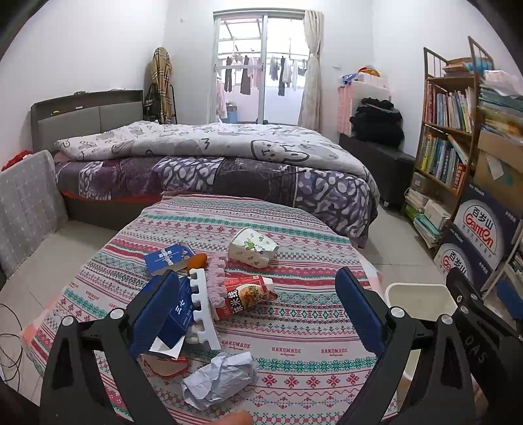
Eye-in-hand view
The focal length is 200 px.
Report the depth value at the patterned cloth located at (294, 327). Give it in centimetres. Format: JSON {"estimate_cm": 26.8}
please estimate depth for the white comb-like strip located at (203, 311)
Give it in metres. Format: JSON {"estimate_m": 0.240}
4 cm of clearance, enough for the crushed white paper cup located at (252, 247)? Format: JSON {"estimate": false}
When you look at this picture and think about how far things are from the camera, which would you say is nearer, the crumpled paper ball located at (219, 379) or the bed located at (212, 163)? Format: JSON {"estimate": "crumpled paper ball"}
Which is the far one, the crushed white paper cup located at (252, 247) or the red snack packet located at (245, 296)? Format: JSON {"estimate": "crushed white paper cup"}
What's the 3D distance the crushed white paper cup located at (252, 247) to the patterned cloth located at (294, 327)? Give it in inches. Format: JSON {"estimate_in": 6.5}
